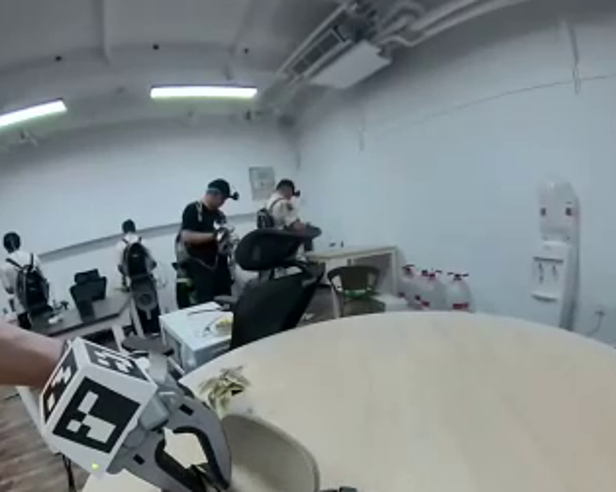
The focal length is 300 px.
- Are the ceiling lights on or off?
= On
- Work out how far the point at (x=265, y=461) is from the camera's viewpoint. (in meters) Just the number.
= 0.28
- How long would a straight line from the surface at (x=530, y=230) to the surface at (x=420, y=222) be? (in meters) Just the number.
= 1.20
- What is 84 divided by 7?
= 84 divided by 7 is 12.
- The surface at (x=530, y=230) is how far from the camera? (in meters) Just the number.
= 2.14
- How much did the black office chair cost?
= Can't tell from the photo
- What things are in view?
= People, round table, office chairs, gripper, water dispenser, large bottles, ceiling lights
